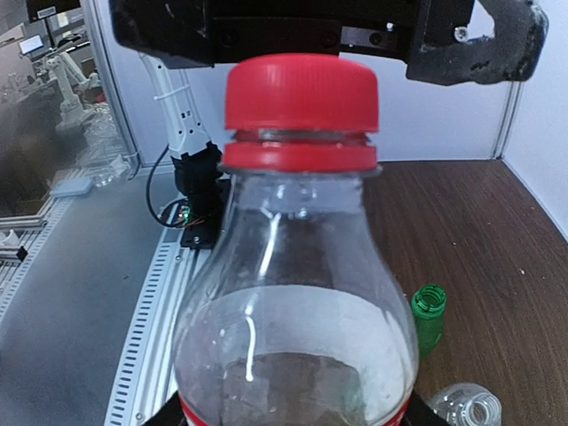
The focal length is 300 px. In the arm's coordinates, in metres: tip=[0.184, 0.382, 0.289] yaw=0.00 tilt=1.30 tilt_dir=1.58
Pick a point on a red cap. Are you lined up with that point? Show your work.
Red cap: pixel (290, 90)
Where the gripper would land, going straight down: (293, 372)
Gap right in the picture ≈ 0.003 m
Gap up in the picture ≈ 0.015 m
Picture right, in the arm's axes = (cos(yaw), sin(yaw)) = (cos(0.00), sin(0.00)) = (1.000, 0.000)
Picture up, in the arm's axes = (-sin(yaw), cos(yaw)) = (0.000, 1.000)
Move = gap right * picture right + gap up * picture up = 0.003 * (1.000, 0.000) + 0.015 * (0.000, 1.000) = (0.003, 0.015) m
New position = tip + move = (0.184, 0.382) + (0.003, 0.015) = (0.187, 0.397) m
Length of the move = sqrt(0.003^2 + 0.015^2) = 0.015 m
Lined up (within 0.02 m)? 0.015 < 0.02, so yes
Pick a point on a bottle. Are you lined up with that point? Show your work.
Bottle: pixel (295, 335)
Where the gripper would land, going straight down: (293, 372)
Gap right in the picture ≈ 0.002 m
Gap up in the picture ≈ -0.011 m (measured in the arm's xy plane; from this camera angle, the point appears above the landing spot)
Picture right, in the arm's axes = (cos(yaw), sin(yaw)) = (cos(0.00), sin(0.00)) = (1.000, 0.000)
Picture up, in the arm's axes = (-sin(yaw), cos(yaw)) = (0.000, 1.000)
Move = gap right * picture right + gap up * picture up = 0.002 * (1.000, 0.000) + (-0.011) * (0.000, 1.000) = (0.002, -0.011) m
New position = tip + move = (0.184, 0.382) + (0.002, -0.011) = (0.186, 0.371) m
Length of the move = sqrt(0.002^2 + (-0.011)^2) = 0.011 m
Lined up (within 0.02 m)? 0.011 < 0.02, so yes
